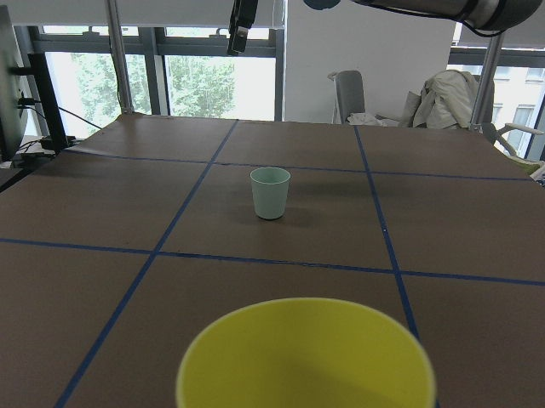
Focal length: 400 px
Need depth of the point at (291, 141) from the camera. Answer in centimeters. Digits only.
117.8
how far away is the point at (147, 223) from the camera in this shot
Answer in centimeters. Digits only.
74.8
How far apart, point to point, are the point at (115, 58) and the point at (126, 73) in centimeters? Digits only.
5.8
Between the point at (126, 73) and the point at (94, 215), which is at greater depth?
point at (126, 73)
Is the point at (115, 58) farther from the camera than the point at (340, 262)?
Yes
In this picture, how far from the camera is the point at (361, 269) in centimeters? Digits only.
64.0
